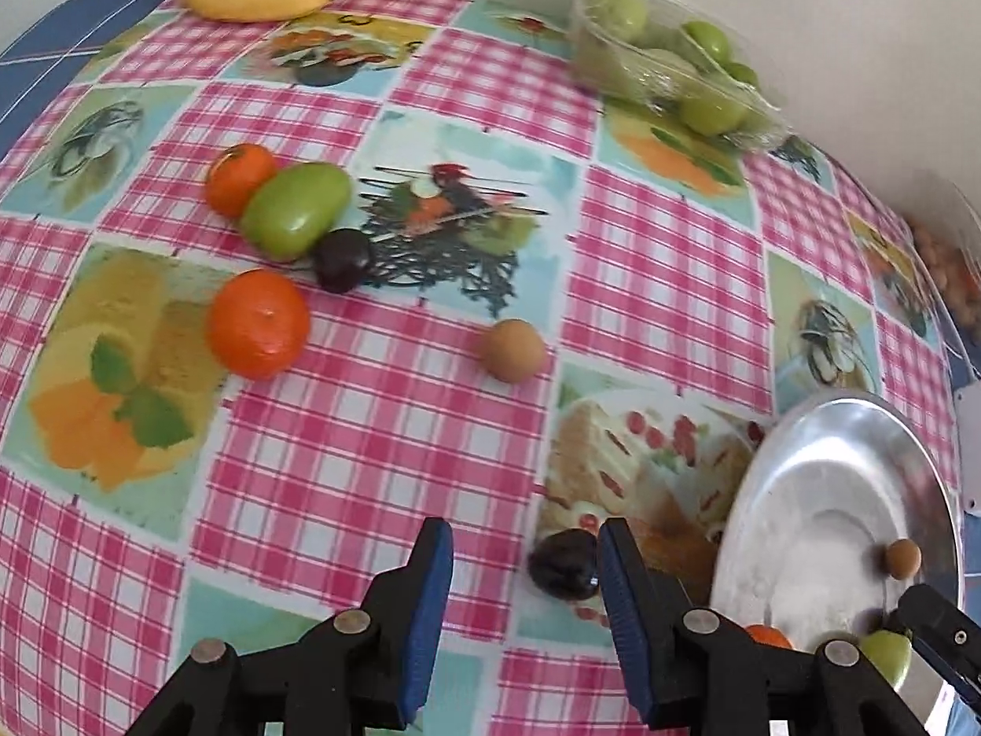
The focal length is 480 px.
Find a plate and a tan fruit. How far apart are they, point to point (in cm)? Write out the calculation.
Plate: at (784, 490), depth ~ 22.0 cm
Tan fruit: at (514, 350), depth ~ 18.2 cm
Offset across the image ~ 15.2 cm
Depth offset = 22.0 - 18.2 = 3.8 cm
Total distance = sqrt(offset across the image**2 + depth offset**2) = sqrt(15.2**2 + 3.8**2) = 15.7 cm
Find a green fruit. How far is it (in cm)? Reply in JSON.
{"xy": [296, 211], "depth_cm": 16.7}
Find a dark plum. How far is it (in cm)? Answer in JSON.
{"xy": [563, 564], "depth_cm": 16.1}
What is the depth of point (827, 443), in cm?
23.0
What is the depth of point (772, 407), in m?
0.237
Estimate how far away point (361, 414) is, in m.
0.179
